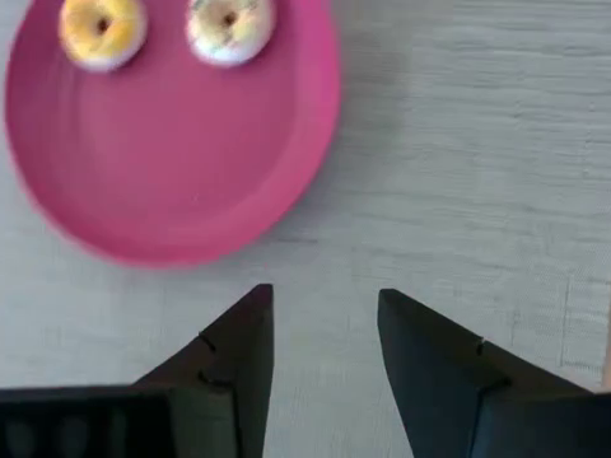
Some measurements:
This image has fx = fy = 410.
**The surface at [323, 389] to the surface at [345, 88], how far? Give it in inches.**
6.9 in

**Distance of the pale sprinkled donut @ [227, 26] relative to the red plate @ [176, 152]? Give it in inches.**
3.1 in

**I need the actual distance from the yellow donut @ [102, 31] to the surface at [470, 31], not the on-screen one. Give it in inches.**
8.5 in

